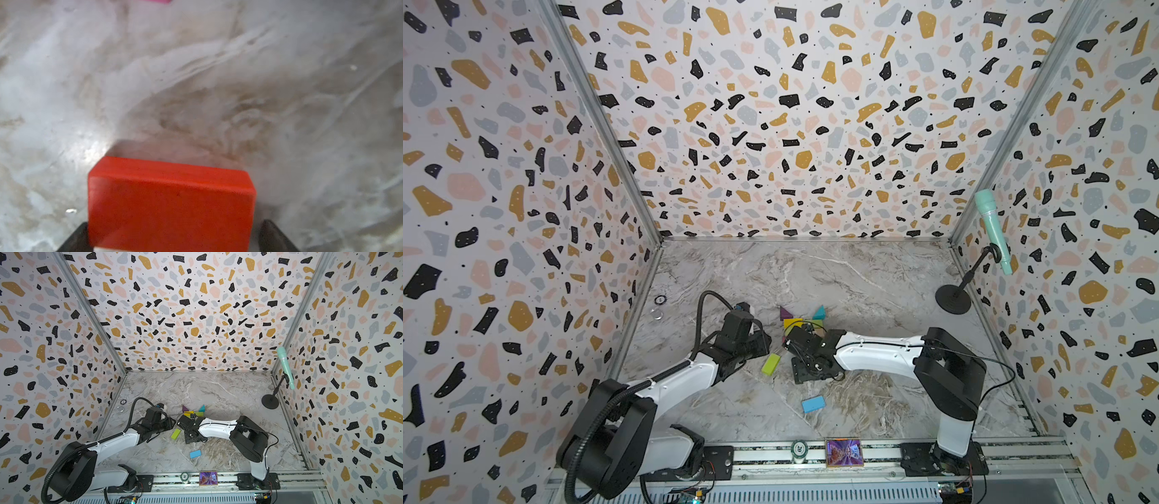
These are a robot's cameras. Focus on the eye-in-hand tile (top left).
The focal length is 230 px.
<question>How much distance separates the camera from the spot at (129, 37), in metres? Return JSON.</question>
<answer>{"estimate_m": 0.080}</answer>
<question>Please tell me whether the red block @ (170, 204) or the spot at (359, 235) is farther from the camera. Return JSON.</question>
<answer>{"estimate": "spot at (359, 235)"}</answer>
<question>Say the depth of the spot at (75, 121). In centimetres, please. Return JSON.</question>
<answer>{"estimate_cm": 8.8}</answer>
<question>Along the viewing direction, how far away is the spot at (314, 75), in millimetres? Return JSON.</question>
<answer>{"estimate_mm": 87}</answer>
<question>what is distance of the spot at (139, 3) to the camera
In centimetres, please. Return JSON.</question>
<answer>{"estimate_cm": 7.7}</answer>
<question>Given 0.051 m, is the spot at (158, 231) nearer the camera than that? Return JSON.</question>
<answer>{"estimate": false}</answer>
